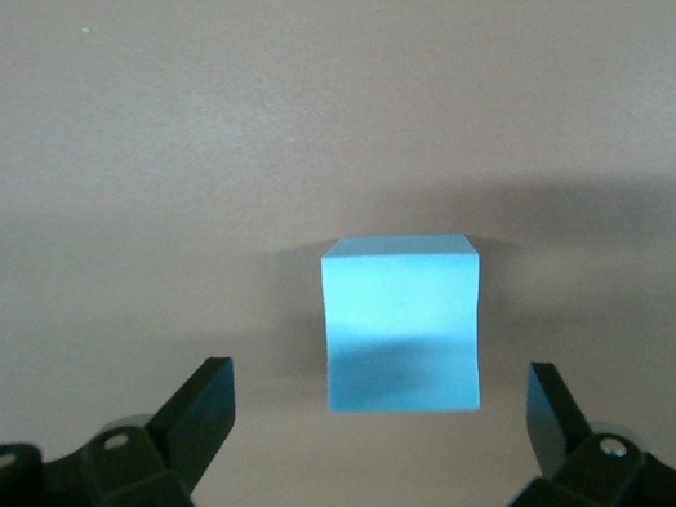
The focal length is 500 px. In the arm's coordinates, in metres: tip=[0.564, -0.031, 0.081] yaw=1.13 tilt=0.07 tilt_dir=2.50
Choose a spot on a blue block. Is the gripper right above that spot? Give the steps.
Blue block: at (403, 324)
Where the gripper would land: (383, 375)
Gap right in the image ≈ 0.008 m
Gap up in the image ≈ 0.019 m
Image right, in the arm's axes = (cos(yaw), sin(yaw)) = (cos(1.13), sin(1.13)) = (0.427, 0.904)
Image up, in the arm's axes = (-sin(yaw), cos(yaw)) = (-0.904, 0.427)
Move = gap right × image right + gap up × image up = 0.008 × (0.427, 0.904) + 0.019 × (-0.904, 0.427) = (-0.014, 0.015) m
Goal = tip + move = (0.564, -0.031) + (-0.014, 0.015) = (0.550, -0.016) m
Distance to move = √((-0.014)² + 0.015²) = 0.021 m
Lined up (within 0.02 m)? 0.021 ≥ 0.02, so no
